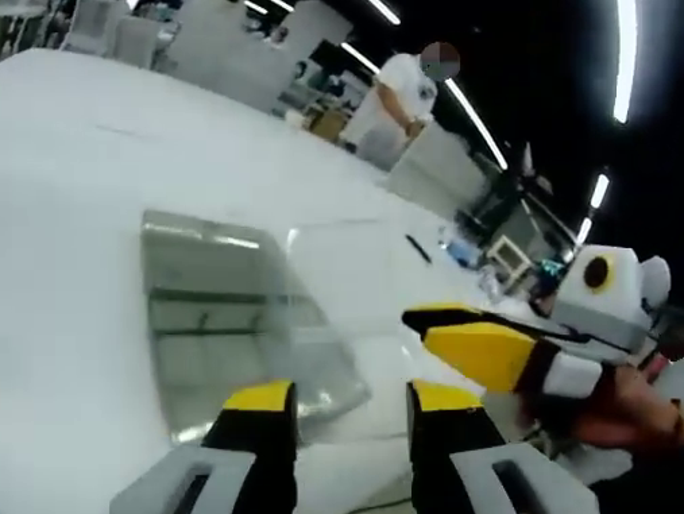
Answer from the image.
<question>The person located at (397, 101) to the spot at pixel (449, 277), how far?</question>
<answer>roughly 1152 mm</answer>
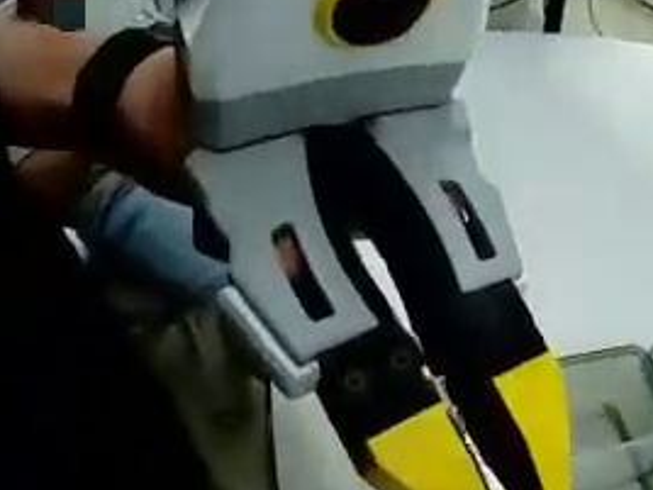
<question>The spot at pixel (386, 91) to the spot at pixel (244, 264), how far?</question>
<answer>roughly 59 mm</answer>
